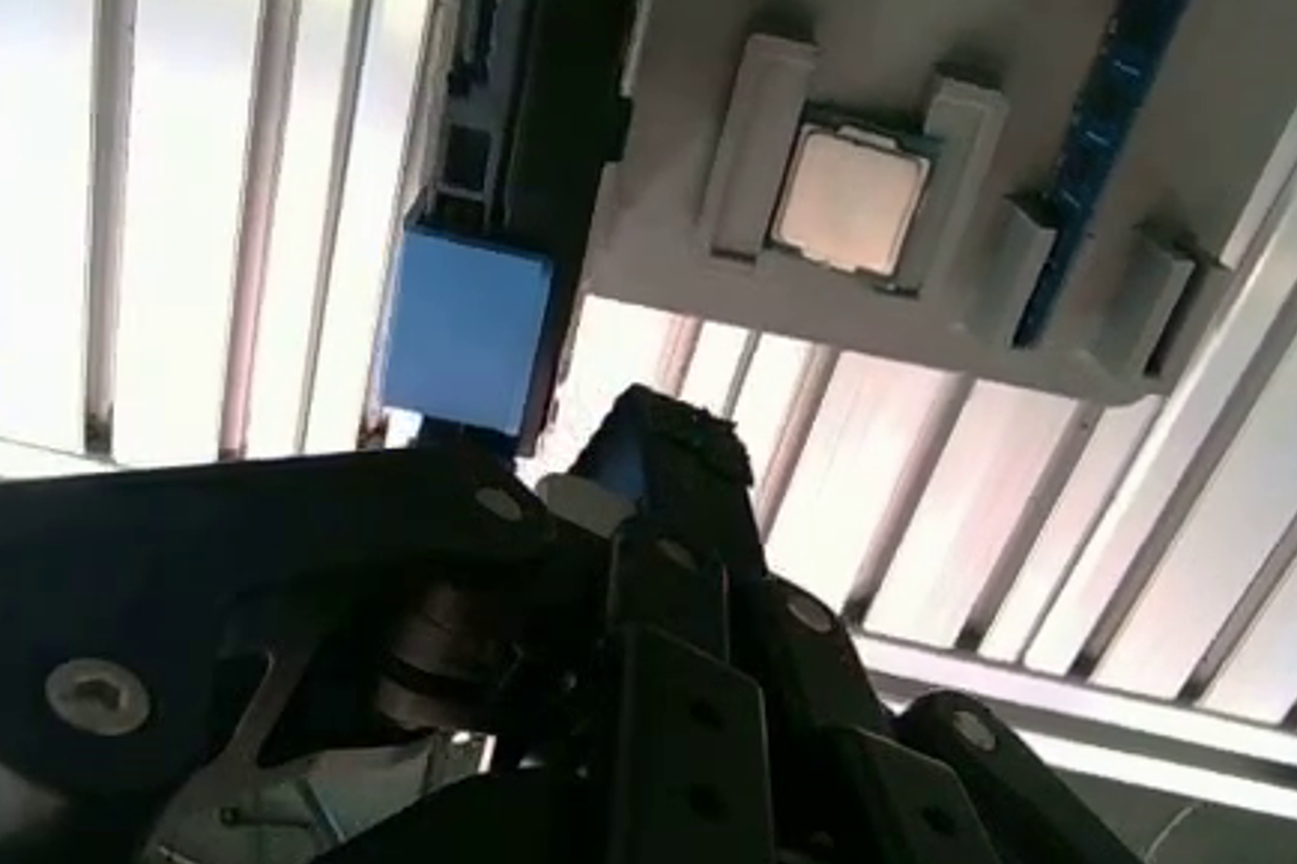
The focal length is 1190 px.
Relative to the camera, the square silver processor chip sits at a depth of 29.3 cm.
A grasp on the square silver processor chip requires a jaw opening of about 3.2 cm.
